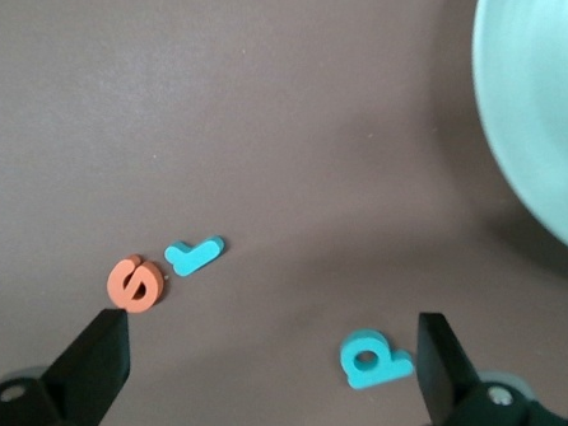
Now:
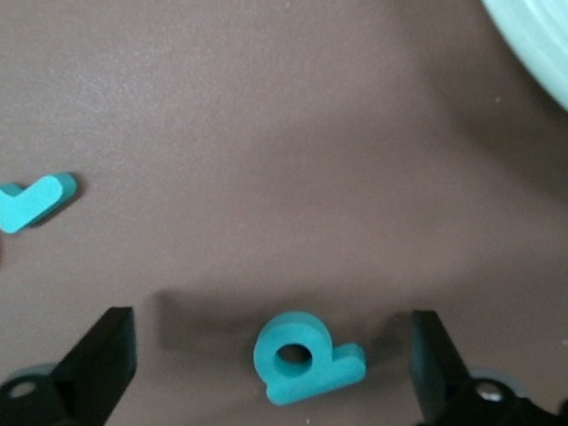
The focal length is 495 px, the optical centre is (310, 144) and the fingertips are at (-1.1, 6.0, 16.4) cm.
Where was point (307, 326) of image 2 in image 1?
[374, 339]
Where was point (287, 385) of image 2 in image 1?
[361, 376]
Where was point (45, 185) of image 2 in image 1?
[208, 246]
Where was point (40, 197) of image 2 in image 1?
[204, 254]
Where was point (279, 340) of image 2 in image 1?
[357, 348]
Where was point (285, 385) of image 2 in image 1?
[360, 376]
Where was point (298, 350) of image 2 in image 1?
[369, 354]
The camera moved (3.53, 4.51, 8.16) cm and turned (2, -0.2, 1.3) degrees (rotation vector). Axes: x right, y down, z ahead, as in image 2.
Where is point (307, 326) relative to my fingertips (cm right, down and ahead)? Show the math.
In image 1: (374, 339)
Lens distortion: small
Corrected for the turn = (374, 339) rotated by (-2, 0.2, -1.3) degrees = (381, 358)
Disparity in x = 381 - 307 = 74 px
Pixels from centre = 381 - 310 = 71 px
Depth = (focal length · move right - pixels from centre · move ahead) / disparity = (495 · 3.53 - 71 · 8.16) / 74 = (1747.35 - 579.36) / 74 = 1167.99 / 74 = 15.8 cm
Right of the camera = (x - centre x) · depth / focal length = (307 - 310) · 15.8 / 495 = -0.1 cm
Down from the camera = (y - centre y) · depth / focal length = (326 - 144) · 15.8 / 495 = 5.8 cm
Offset = (right, down, depth) - fingertips = (-0.1, 5.8, 15.8) - (-1.1, 6.0, 16.4) = (1.0, -0.2, -0.6) cm
Would closing now pinch that exact spot? yes
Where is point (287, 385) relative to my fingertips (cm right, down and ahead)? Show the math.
In image 1: (361, 376)
Lens distortion: small
Corrected for the turn = (361, 376) rotated by (-2, 0.2, -1.3) degrees = (369, 396)
Disparity in x = 369 - 287 = 82 px
Pixels from centre = 369 - 310 = 59 px
Depth = (focal length · move right - pixels from centre · move ahead) / disparity = (495 · 3.53 - 59 · 8.16) / 82 = (1747.35 - 481.44) / 82 = 1265.91 / 82 = 15.4 cm
Right of the camera = (x - centre x) · depth / focal length = (287 - 310) · 15.4 / 495 = -0.7 cm
Down from the camera = (y - centre y) · depth / focal length = (385 - 144) · 15.4 / 495 = 7.5 cm
Offset = (right, down, depth) - fingertips = (-0.7, 7.5, 15.4) - (-1.1, 6.0, 16.4) = (0.4, 1.5, -1.0) cm
Would closing now pinch that exact spot? maybe
